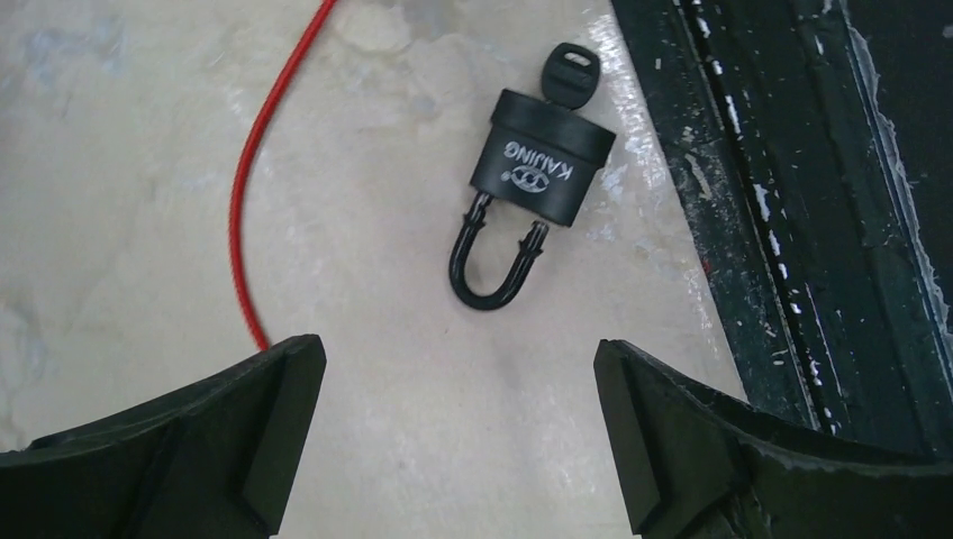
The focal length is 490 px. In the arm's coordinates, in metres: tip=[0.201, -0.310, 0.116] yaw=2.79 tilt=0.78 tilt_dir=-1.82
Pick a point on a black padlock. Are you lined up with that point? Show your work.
Black padlock: at (547, 146)
Going straight down, the gripper lands at: (483, 311)
Offset right in the image ≈ 0.029 m
Offset up in the image ≈ 0.076 m
Image right, in the arm's axes = (cos(yaw), sin(yaw)) = (cos(2.79), sin(2.79)) = (-0.939, 0.344)
Image up, in the arm's axes = (-sin(yaw), cos(yaw)) = (-0.344, -0.939)
Move = offset right · image right + offset up · image up = 0.029 · (-0.939, 0.344) + 0.076 · (-0.344, -0.939) = (-0.053, -0.061) m
New position = tip + move = (0.201, -0.310) + (-0.053, -0.061) = (0.148, -0.371) m
Distance to move = √((-0.053)² + (-0.061)²) = 0.081 m
Lined up (within 0.02 m)? 0.081 ≥ 0.02, so no
